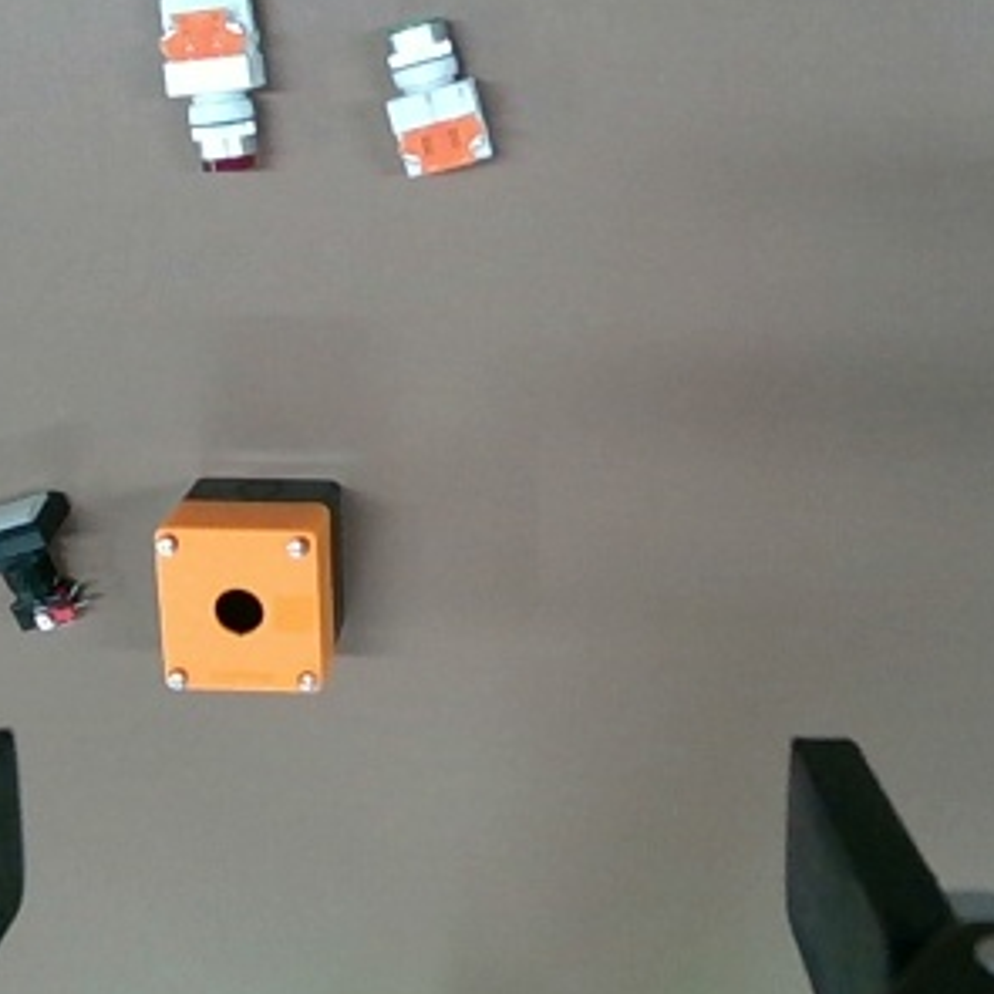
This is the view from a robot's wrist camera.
Query: How wide does the orange box at (247, 557) measure in m? Just the number.
Result: 0.078
